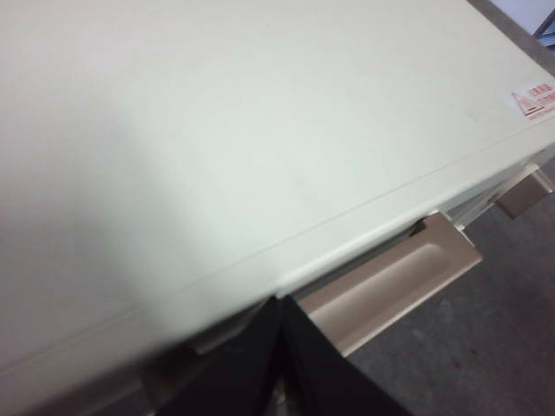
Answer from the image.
| the cream Toshiba oven at pixel [257, 129] z distance from camera | 155 millimeters |
| distance camera to the beige handle at pixel [390, 285] | 146 millimeters |
| which nearer the surface at [440, 88] vs the surface at [477, 28] | the surface at [440, 88] |
| point-to-point distance the cream Toshiba oven at pixel [257, 129]–the beige handle at pixel [390, 285] | 76 millimeters |
| range to the surface at [2, 358] | 97 millimeters |
| front-most of the surface at [477, 57], the surface at [25, 265] | the surface at [25, 265] |
| camera-nearest of the surface at [403, 190] and the surface at [213, 287] | the surface at [213, 287] |
| 3D dist the surface at [25, 265] to the surface at [2, 358] | 24 millimeters |
